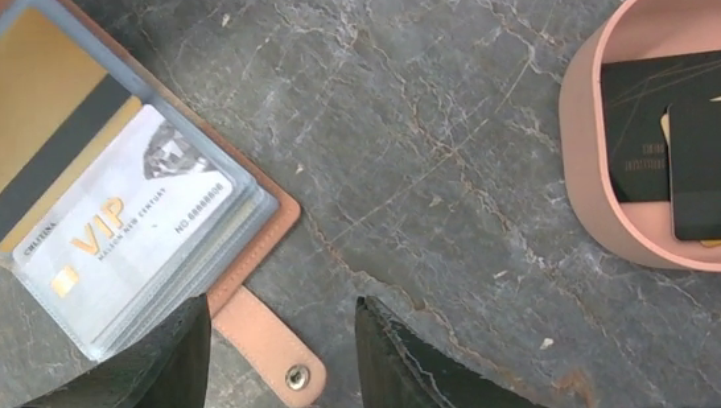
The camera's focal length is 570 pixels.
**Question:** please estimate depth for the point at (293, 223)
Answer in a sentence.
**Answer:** The z-distance from the camera to the point at (293, 223) is 0.239m.

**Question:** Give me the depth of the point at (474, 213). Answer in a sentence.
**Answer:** Looking through the camera, the point at (474, 213) is about 0.242m away.

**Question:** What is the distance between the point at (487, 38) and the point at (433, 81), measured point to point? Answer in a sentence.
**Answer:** The Euclidean distance from the point at (487, 38) to the point at (433, 81) measures 0.028m.

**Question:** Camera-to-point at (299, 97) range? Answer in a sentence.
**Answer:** The camera is separated from the point at (299, 97) by 0.245m.

